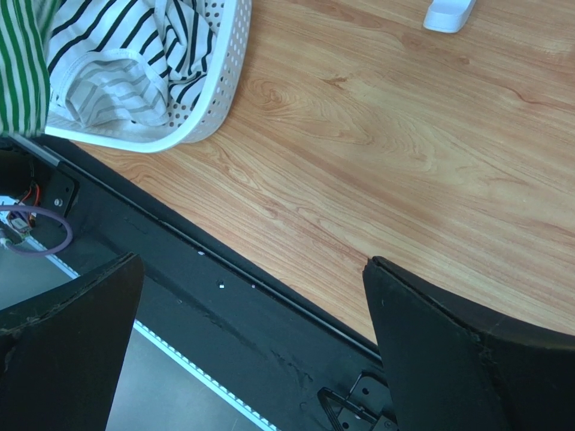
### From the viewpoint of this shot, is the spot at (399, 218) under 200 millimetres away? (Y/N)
N

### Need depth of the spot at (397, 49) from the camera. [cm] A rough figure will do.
37 centimetres

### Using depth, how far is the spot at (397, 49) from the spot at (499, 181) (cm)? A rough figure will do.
15 centimetres

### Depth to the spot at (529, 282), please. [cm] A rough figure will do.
34 centimetres

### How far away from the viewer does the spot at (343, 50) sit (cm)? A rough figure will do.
38 centimetres

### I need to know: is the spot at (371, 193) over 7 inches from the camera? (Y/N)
Y

